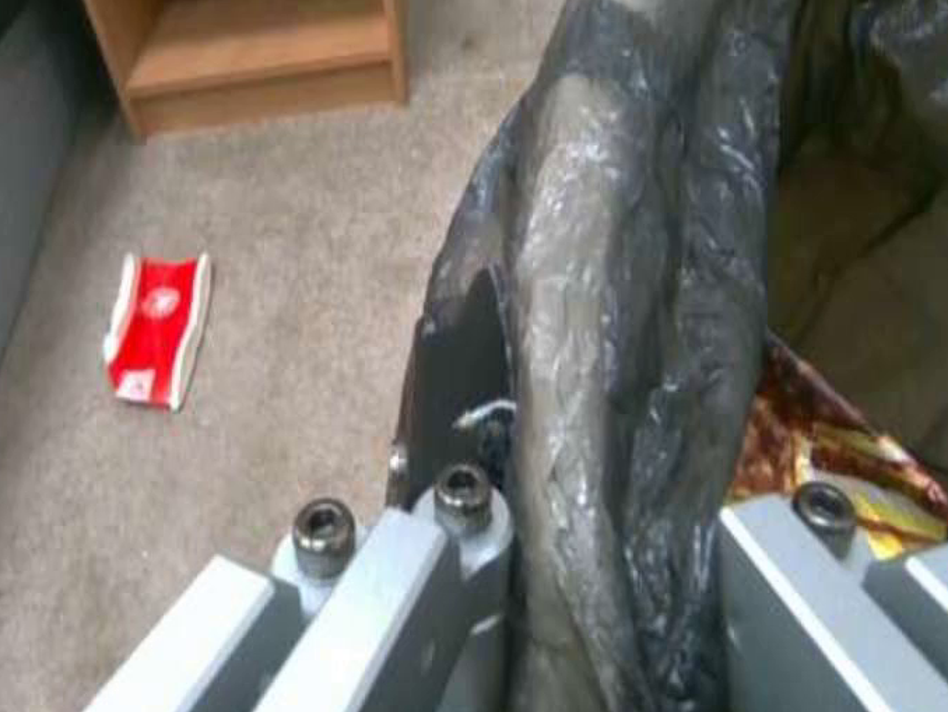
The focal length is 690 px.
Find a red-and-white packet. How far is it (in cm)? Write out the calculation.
Position in the image: (160, 315)
Endpoints: (112, 313), (201, 336)
Size in pixels = sqrt((201 - 112)^2 + (336 - 313)^2) = 92 px
Real size: about 10.5 cm
Depth = focal length * real size / size in pixels = 690 * 10.5 / 92 = 78.8 cm
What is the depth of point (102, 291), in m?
0.808
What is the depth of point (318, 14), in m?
0.986
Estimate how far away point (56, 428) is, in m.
0.699
